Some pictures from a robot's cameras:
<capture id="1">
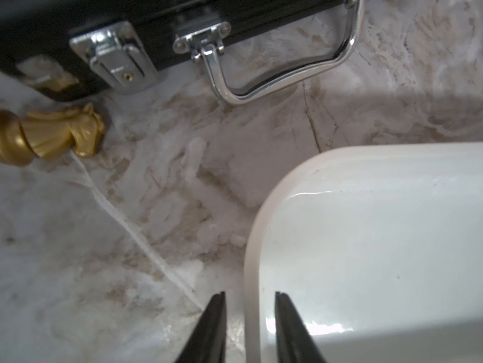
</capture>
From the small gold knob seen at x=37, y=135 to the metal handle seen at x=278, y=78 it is 149 millimetres.
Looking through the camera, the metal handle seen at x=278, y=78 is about 146 millimetres away.
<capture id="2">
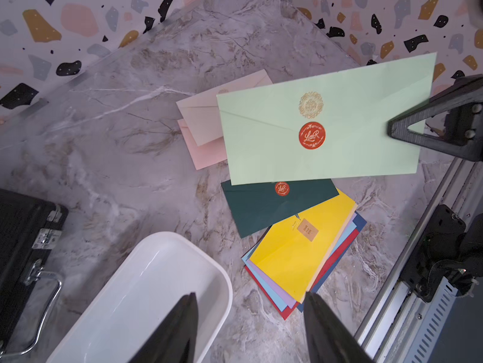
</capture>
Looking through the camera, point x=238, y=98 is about 235 millimetres away.
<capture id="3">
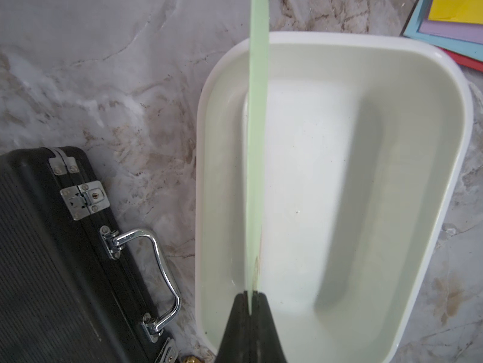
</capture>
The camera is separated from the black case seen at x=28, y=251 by 178 millimetres.
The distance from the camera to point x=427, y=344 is 213 millimetres.
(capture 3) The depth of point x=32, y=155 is 172 millimetres.
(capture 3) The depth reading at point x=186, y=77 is 192 millimetres.
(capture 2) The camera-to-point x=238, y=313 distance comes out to 347 millimetres.
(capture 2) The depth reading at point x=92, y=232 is 360 millimetres.
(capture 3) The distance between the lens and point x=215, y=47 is 183 millimetres.
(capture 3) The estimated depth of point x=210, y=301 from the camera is 159 millimetres.
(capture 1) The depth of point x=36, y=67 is 99 millimetres.
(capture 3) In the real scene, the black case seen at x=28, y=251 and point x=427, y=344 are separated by 409 millimetres, point to point.
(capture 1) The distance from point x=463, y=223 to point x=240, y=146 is 184 millimetres.
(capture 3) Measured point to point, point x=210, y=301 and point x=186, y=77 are 182 millimetres apart.
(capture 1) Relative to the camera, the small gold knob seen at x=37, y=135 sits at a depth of 119 millimetres.
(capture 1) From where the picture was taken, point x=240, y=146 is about 146 millimetres away.
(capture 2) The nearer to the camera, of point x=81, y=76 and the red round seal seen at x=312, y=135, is the red round seal seen at x=312, y=135.
